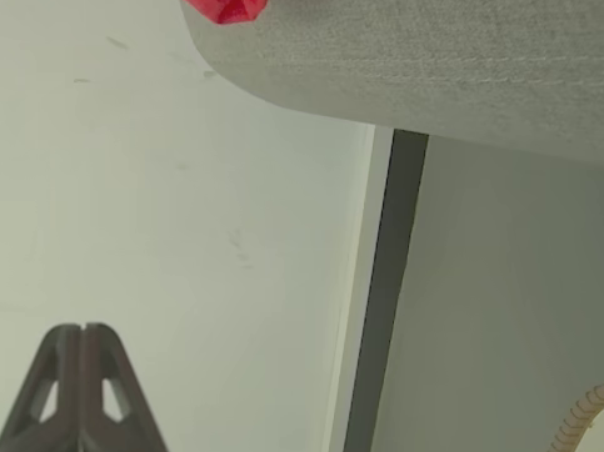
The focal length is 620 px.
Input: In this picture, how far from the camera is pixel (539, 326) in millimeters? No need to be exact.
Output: I'd estimate 641 millimeters.
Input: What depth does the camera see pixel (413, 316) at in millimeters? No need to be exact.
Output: Close to 794 millimeters.
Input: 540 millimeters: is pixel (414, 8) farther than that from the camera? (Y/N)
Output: N.
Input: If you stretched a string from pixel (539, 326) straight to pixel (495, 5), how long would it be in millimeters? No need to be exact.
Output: About 491 millimeters apart.
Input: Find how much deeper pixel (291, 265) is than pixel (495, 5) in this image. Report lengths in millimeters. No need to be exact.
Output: 520 millimeters more distance.
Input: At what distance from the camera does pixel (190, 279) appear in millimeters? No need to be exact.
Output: 682 millimeters from the camera.
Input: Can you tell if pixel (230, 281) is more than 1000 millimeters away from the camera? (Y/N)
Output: N.
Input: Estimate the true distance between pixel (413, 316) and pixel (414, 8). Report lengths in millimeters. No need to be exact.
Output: Around 596 millimeters.
